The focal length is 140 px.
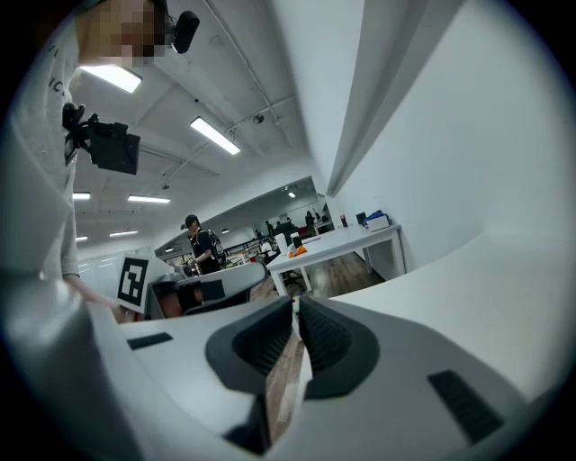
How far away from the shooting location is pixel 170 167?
284.7 centimetres

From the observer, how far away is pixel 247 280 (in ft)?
0.484

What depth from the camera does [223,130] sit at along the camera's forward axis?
7.575ft

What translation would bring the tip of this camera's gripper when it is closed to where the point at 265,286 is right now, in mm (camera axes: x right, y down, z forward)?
(-523, 1183, 2585)

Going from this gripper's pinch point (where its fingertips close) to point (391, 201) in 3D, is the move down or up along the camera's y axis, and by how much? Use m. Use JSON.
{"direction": "up", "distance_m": 0.240}

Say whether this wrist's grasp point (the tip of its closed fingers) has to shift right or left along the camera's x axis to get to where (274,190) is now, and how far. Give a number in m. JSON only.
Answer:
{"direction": "left", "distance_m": 0.459}

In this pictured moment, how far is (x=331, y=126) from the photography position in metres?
0.944

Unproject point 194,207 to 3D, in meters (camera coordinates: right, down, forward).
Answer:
(-3.399, -0.720, 4.179)

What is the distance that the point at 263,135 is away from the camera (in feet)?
9.584

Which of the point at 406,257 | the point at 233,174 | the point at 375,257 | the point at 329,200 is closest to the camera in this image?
the point at 406,257

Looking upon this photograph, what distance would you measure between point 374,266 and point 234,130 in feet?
11.417

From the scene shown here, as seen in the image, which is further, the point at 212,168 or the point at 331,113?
the point at 212,168

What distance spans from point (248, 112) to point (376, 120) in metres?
2.525

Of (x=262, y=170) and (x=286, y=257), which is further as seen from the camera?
(x=262, y=170)

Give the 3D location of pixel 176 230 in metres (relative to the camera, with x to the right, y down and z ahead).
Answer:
(-4.449, 0.117, 4.368)

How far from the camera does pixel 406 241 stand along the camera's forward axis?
0.747 meters

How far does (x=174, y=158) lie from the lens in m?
2.513

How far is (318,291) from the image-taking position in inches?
71.54

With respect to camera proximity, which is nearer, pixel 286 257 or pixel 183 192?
pixel 286 257

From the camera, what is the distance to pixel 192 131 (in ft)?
6.864

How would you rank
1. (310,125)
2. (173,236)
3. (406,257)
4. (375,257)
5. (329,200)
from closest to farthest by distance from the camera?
(406,257) → (375,257) → (310,125) → (329,200) → (173,236)

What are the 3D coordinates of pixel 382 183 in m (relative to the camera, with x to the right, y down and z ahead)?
(0.661, -0.322, 0.844)

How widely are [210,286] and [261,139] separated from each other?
3791 millimetres

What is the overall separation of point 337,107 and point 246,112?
2302 millimetres

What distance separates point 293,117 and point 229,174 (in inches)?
100.93

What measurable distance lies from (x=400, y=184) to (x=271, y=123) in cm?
304.4

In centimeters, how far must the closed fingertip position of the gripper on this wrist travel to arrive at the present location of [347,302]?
26.5
